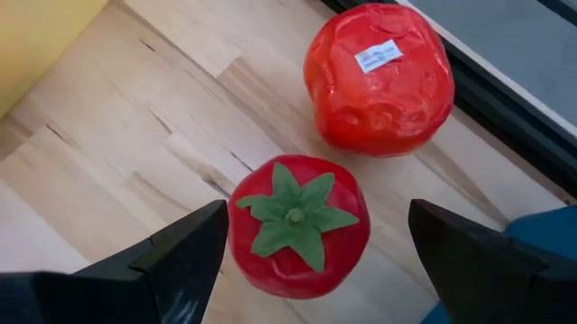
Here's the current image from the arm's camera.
Input: Current distance from fingertips to the red tomato near (298,226)? No need to be exact.
Output: ~11 millimeters.
